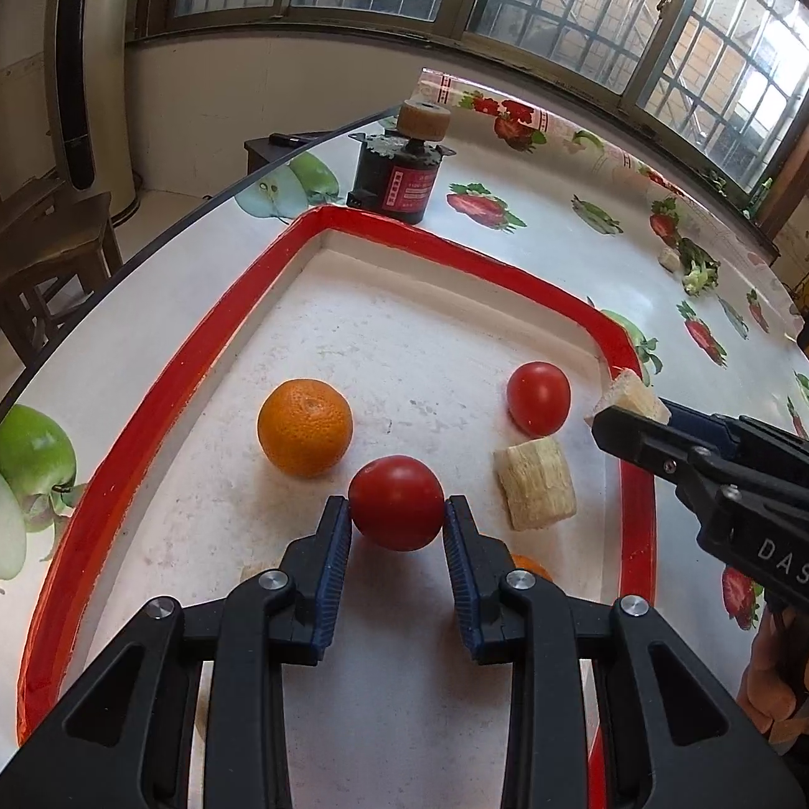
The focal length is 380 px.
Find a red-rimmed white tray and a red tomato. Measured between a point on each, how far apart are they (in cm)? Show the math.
Red-rimmed white tray: at (178, 386), depth ≈ 12.9 cm
Red tomato: at (396, 509), depth ≈ 11.3 cm
Offset across the image ≈ 9.1 cm
Depth offset = 12.9 - 11.3 = 1.6 cm
Total distance = √(offset across the image² + depth offset²) = √(9.1² + 1.6²) = 9.2 cm
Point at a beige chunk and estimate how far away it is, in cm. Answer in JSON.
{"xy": [534, 482], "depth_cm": 13.9}
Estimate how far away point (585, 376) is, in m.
0.213
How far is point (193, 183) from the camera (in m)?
1.404
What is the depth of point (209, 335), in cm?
14.0
